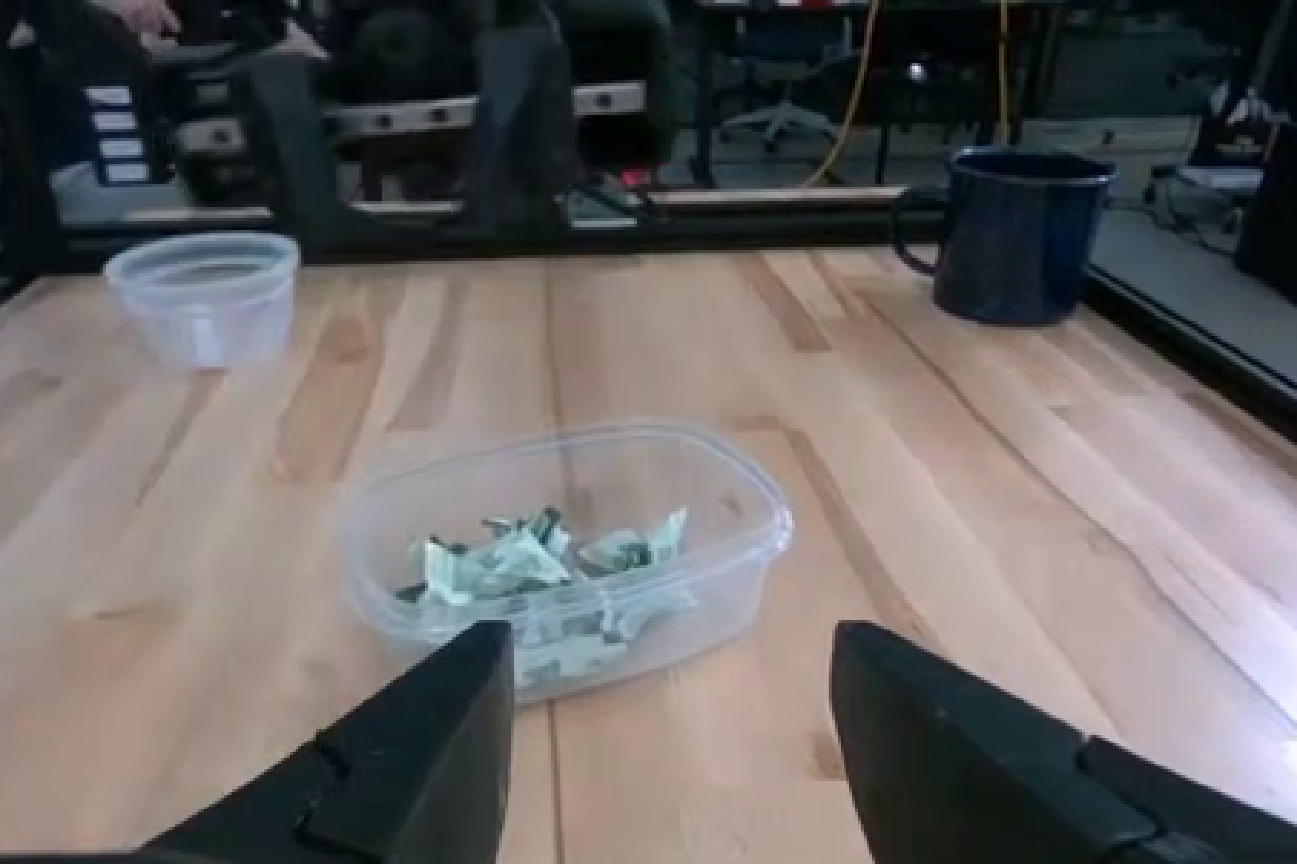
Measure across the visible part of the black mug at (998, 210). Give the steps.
Actual size ≈ 11.1 cm
Endpoints: (976, 320), (1012, 149)
Apparent size = √((1012 - 976)² + (320 - 149)²) = 175 px
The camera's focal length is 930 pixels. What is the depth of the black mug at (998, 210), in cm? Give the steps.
Distance from the camera = focal length · actual size / apparent size = 930 · 11.1 / 175 = 59.0 cm
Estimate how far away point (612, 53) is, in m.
0.326
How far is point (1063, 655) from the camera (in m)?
0.318
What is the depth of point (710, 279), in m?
0.649
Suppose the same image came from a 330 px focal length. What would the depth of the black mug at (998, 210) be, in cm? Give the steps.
Distance from the camera = focal length · actual size / apparent size = 330 · 11.1 / 175 = 20.9 cm
